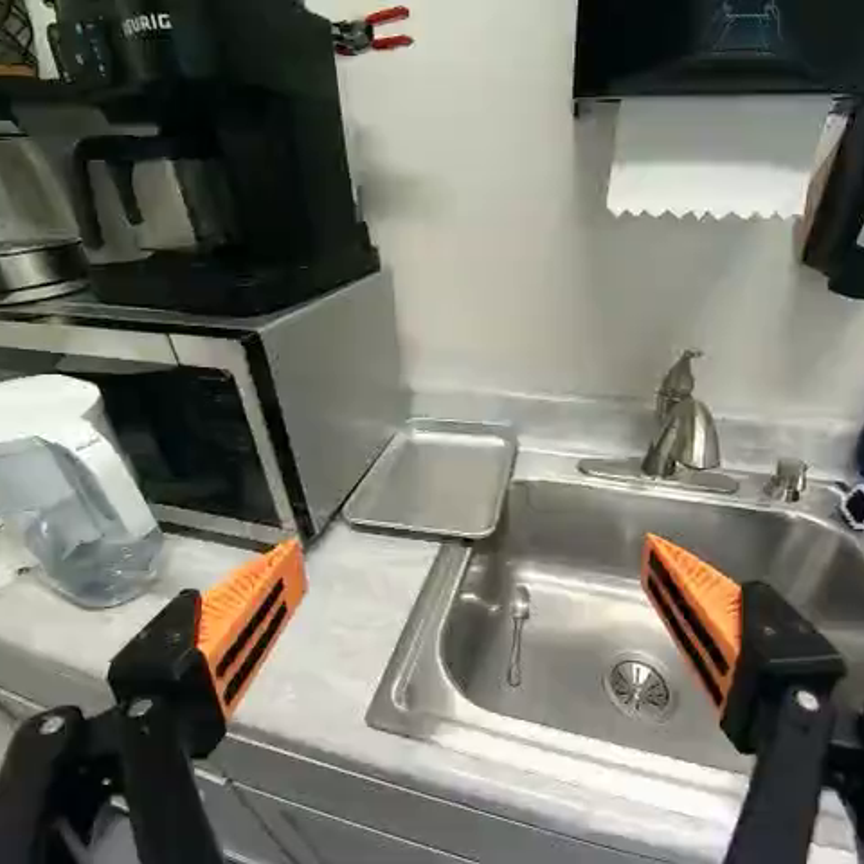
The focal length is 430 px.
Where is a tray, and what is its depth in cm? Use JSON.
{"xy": [440, 481], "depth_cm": 68.4}
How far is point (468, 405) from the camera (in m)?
0.82
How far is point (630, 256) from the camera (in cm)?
64.2
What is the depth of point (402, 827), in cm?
45.7
